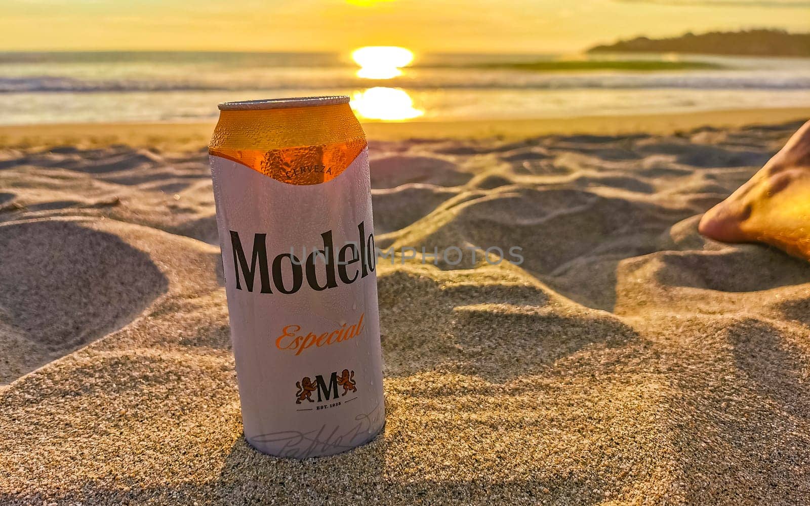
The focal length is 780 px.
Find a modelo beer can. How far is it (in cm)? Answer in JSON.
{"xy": [299, 273], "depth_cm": 33.2}
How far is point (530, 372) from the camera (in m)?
0.426
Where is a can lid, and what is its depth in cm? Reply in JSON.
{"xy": [286, 103], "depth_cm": 31.7}
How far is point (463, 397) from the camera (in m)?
0.406
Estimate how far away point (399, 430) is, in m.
0.378
